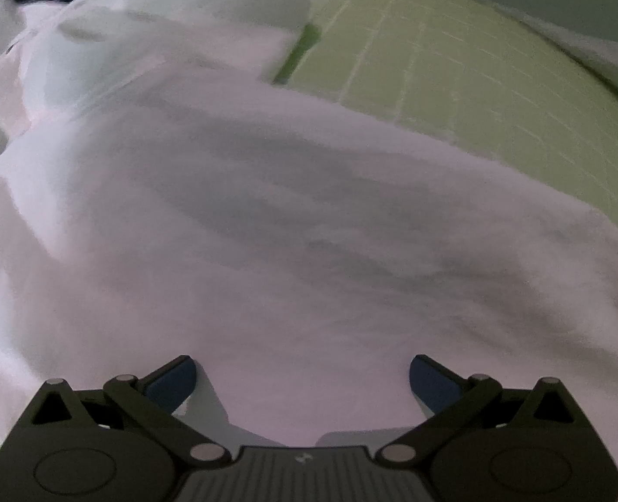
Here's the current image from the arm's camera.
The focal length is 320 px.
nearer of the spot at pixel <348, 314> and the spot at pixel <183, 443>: The spot at pixel <183, 443>.
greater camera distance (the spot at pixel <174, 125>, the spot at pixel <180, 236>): The spot at pixel <174, 125>.
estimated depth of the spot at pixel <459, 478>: 4.5 cm.
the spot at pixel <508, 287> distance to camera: 15.4 cm.
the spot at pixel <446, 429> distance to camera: 6.3 cm.
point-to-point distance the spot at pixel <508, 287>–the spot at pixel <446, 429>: 12.2 cm.
